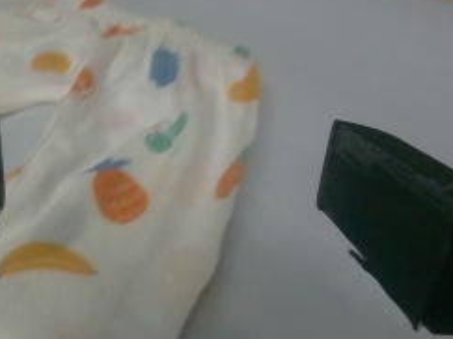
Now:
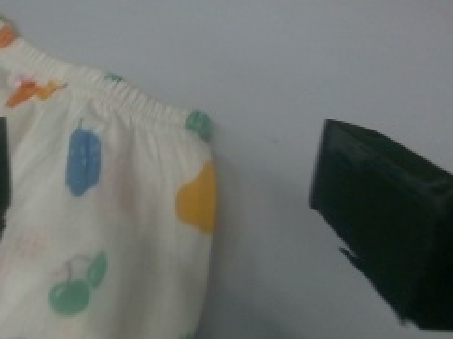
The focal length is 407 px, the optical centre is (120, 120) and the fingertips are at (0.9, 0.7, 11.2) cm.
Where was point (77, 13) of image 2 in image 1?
out of view
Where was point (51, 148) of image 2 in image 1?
[137, 61]
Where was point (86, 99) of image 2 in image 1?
[163, 33]
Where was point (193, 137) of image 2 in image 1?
[239, 58]
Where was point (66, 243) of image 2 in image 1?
[152, 114]
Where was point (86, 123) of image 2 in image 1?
[164, 46]
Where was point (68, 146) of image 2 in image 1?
[150, 59]
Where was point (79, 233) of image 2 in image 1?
[162, 108]
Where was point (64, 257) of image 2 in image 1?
[151, 122]
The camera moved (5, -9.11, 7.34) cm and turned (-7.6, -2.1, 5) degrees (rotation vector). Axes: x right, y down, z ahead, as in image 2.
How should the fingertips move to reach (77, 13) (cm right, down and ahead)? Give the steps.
Match in image 1: out of view, so can't triangulate
Depth by eye ~ 27.1 cm
Right of the camera = (x - centre x) * depth / focal length = (77 - 120) * 27.1 / 407 = -2.9 cm
Down from the camera = (y - centre y) * depth / focal length = (13 - 120) * 27.1 / 407 = -7.1 cm
From the fingertips = (right, down, depth) - fingertips = (-2.9, -7.1, 27.1) - (0.9, 0.7, 11.2) = (-3.8, -7.8, 15.9) cm
Between the fingers? no
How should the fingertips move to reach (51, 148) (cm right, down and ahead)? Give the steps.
Match in image 1: (137, 61)
Lens distortion: small
Corrected for the turn = (137, 61) rotated by (7.6, 2.1, -5) degrees = (145, 2)
Parallax in y = 2 - 148 = -146 px
Pixels from centre = 2 - 120 = -118 px
Depth = (focal length * move down - pixels from centre * move ahead) / parallax = (407 * (-9.11) - (-118) * 7.34) / (-146) = (-3707.77 - (-866.12)) / (-146) = -2841.65 / (-146) = 19.5 cm
Right of the camera = (x - centre x) * depth / focal length = (51 - 120) * 19.5 / 407 = -3.3 cm
Down from the camera = (y - centre y) * depth / focal length = (148 - 120) * 19.5 / 407 = 1.3 cm
From the fingertips = (right, down, depth) - fingertips = (-3.3, 1.3, 19.5) - (0.9, 0.7, 11.2) = (-4.2, 0.6, 8.3) cm
Between the fingers? no
